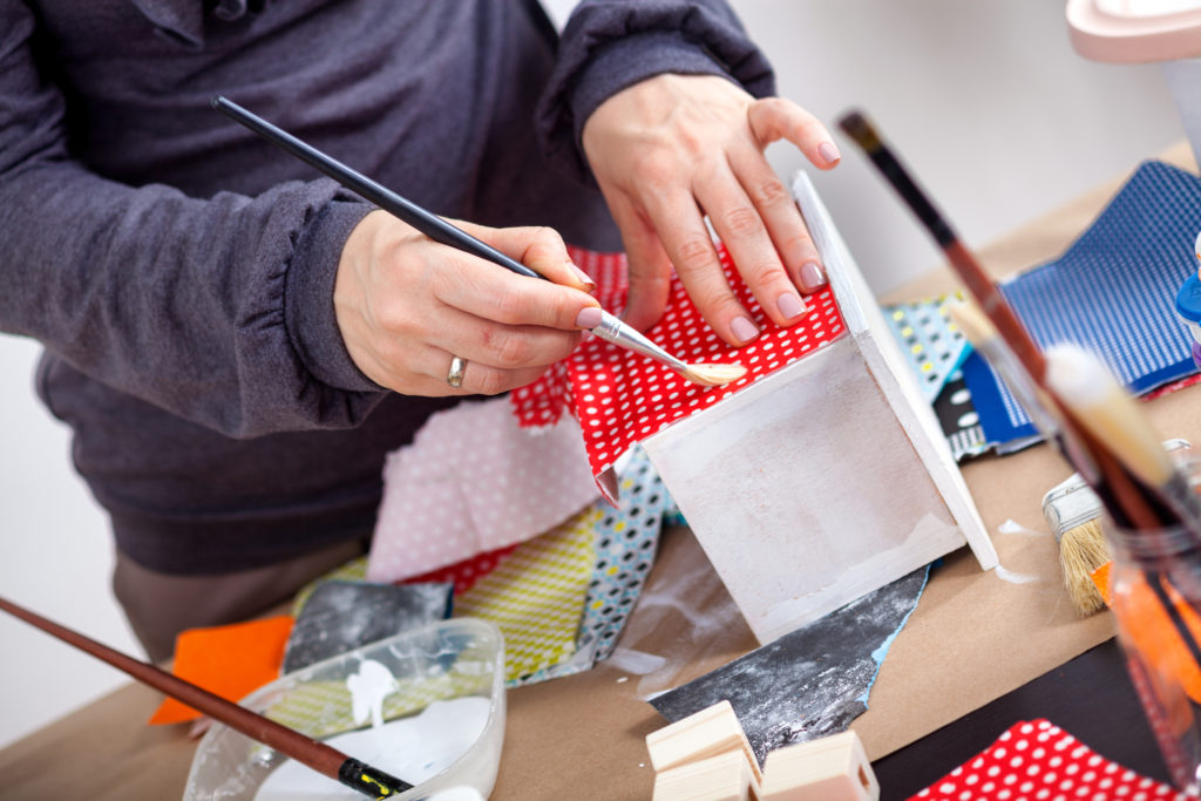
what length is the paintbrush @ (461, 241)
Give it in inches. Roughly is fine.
Approx. 8 inches

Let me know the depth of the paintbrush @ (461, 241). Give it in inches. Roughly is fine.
Approx. 22 inches

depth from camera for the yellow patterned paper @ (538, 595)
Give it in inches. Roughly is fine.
Approx. 27 inches

